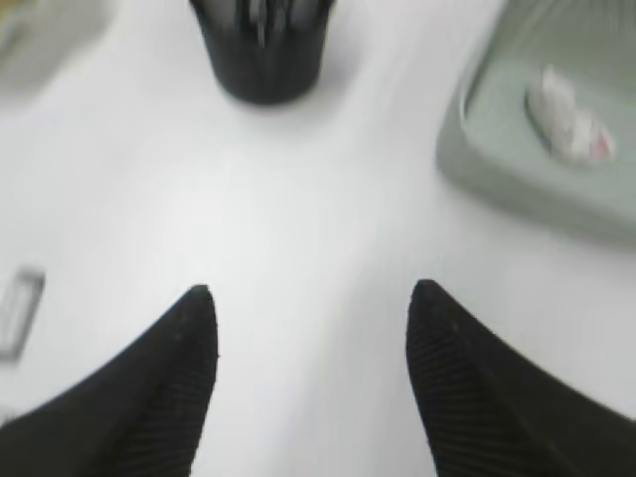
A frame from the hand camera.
Tell me whether the pen holder at (263,45) is left or right of the waste paper at (566,121) in the image. Answer: left
Left or right: which way does the basket at (497,168) travel to reach the pen holder at (263,45) in this shot? Answer: left
Toward the waste paper at (566,121), does the pen holder at (263,45) need to move up or down in the image? Answer: down
After the gripper moves 8 centimetres in its pointing direction, are the fingertips short of the point level with the pen holder at (263,45)? True or false? Answer: true
The basket at (497,168) stays where it is. Does the pen holder at (263,45) need to move up or down in the image to get there? Answer: down
